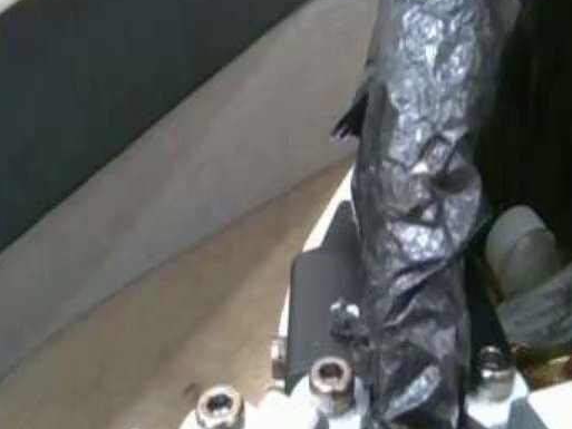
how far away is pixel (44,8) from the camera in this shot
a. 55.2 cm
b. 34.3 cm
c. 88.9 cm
b
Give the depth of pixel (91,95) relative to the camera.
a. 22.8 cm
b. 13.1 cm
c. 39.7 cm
c
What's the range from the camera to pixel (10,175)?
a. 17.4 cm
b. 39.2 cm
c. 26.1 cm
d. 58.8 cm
b
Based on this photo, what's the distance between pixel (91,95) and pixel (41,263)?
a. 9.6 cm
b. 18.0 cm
b
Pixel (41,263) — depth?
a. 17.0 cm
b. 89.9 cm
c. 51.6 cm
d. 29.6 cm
c
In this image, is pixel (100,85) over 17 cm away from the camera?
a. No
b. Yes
b
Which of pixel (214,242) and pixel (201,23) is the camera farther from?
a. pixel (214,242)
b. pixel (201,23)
a
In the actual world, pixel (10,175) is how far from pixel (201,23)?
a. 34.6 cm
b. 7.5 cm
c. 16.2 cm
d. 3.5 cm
c
